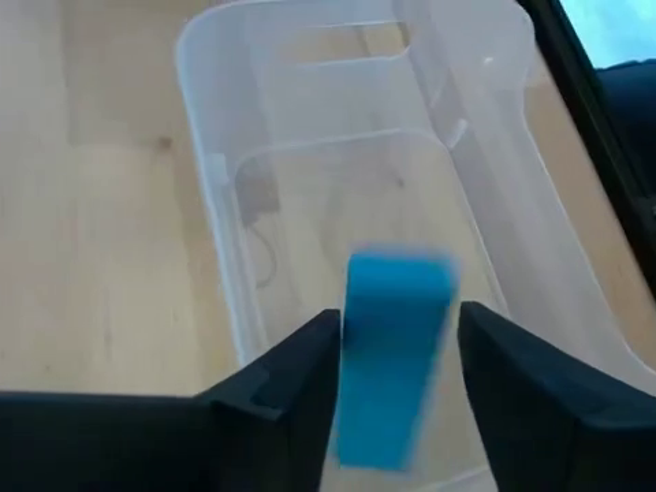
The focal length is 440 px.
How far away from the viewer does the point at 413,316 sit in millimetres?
96

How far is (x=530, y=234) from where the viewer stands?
235 mm

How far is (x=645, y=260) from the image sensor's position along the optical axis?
9.27 inches

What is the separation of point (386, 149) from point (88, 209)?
0.151 meters

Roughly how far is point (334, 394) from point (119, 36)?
241mm

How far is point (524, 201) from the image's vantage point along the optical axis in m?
0.241

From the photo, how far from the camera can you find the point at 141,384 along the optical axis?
185 millimetres

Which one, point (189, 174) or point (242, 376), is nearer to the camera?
point (242, 376)

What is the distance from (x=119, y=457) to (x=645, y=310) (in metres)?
0.268

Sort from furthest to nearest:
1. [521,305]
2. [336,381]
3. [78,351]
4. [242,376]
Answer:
1. [521,305]
2. [78,351]
3. [336,381]
4. [242,376]

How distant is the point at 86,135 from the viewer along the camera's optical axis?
0.221 meters

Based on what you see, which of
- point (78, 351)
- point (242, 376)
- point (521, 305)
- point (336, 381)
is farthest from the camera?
point (521, 305)

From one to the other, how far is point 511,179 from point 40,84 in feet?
0.832

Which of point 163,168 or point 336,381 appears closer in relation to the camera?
point 336,381

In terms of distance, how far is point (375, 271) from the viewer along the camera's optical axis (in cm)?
9.8

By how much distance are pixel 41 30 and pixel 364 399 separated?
258 mm

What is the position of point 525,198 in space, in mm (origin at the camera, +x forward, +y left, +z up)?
(242, -110, 26)

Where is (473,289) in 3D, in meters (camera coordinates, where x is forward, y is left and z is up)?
(0.219, -0.073, -0.022)

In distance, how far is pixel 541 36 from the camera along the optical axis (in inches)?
11.28

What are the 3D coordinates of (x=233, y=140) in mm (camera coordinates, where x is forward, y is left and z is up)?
(231, 49, 55)

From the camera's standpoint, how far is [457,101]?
0.259 meters

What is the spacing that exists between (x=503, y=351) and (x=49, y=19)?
28.2 centimetres

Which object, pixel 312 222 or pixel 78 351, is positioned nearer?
pixel 78 351
